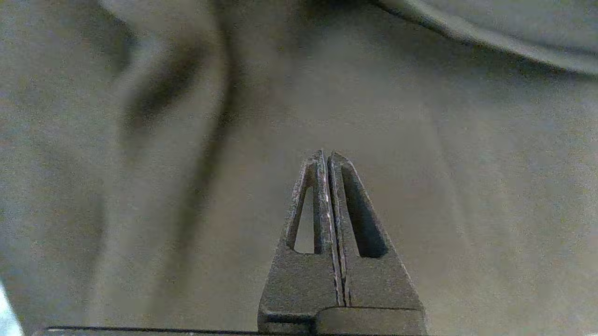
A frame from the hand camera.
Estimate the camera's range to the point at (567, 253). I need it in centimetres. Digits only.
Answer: 17.2
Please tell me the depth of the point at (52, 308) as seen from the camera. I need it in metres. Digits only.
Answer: 0.155
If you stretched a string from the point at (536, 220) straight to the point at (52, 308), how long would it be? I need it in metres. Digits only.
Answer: 0.267
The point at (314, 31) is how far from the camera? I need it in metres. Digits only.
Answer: 0.169
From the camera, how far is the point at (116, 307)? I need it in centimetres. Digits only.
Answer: 15.4
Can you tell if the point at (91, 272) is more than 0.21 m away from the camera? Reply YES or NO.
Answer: NO
